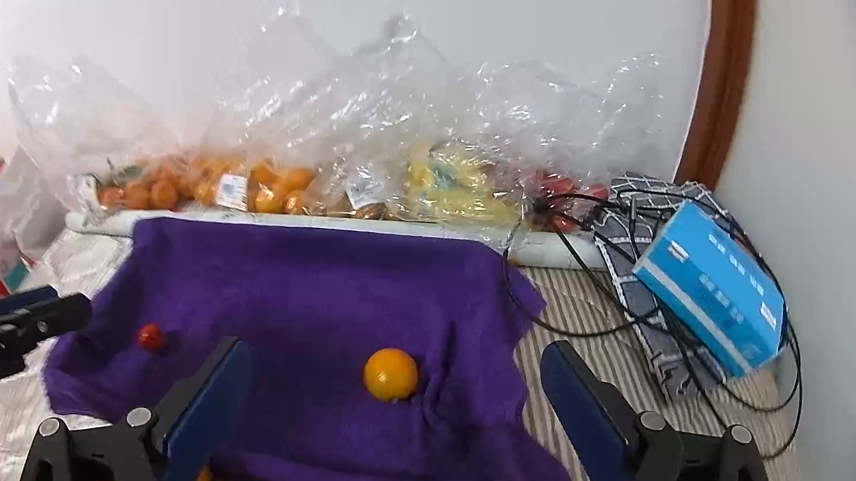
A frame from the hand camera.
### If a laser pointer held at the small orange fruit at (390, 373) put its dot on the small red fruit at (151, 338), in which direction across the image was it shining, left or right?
left

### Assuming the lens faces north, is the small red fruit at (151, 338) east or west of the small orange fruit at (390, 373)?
west

